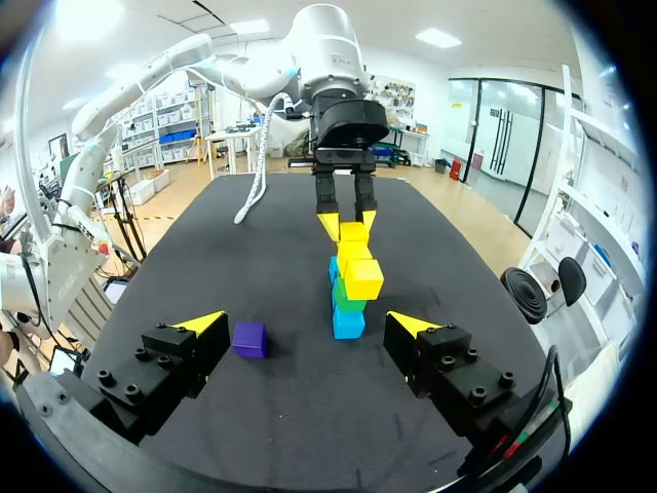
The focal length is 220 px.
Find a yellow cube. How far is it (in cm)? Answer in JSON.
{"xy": [363, 279], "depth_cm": 19.2}
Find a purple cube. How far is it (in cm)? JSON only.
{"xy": [249, 341], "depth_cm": 19.1}
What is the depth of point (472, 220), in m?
2.243
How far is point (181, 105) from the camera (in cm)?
314.5
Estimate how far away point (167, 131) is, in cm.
348.2
